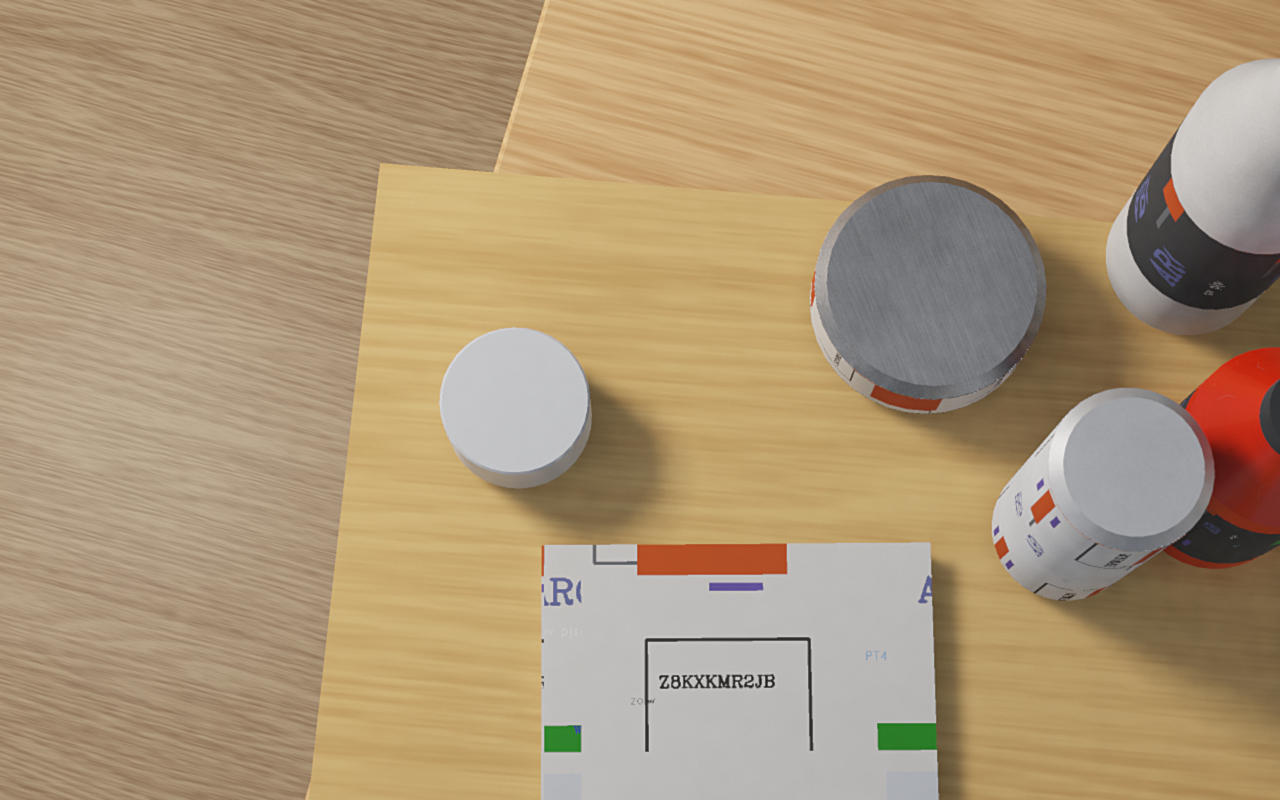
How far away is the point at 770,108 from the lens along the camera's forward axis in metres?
0.920

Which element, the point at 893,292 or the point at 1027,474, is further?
the point at 893,292

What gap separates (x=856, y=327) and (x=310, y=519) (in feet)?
2.805

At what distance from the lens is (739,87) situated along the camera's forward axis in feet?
3.025

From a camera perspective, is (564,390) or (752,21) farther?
(752,21)

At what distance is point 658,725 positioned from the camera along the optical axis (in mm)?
860

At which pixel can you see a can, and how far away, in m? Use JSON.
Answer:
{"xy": [927, 294], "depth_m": 0.867}

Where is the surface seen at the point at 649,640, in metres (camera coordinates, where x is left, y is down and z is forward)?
(-0.003, 0.088, 0.867)

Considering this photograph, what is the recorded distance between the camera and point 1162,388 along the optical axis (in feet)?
2.938

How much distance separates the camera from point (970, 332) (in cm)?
86.4

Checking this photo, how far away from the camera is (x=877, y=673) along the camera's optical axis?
864 millimetres

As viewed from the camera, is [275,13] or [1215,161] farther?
[275,13]

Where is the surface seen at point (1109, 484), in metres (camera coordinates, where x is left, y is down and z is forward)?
(-0.149, 0.027, 0.752)

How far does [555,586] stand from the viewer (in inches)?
34.29

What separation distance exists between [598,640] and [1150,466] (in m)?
0.221

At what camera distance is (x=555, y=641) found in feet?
2.844

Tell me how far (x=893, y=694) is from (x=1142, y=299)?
0.569ft

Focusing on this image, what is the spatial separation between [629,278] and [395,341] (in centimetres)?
9.2
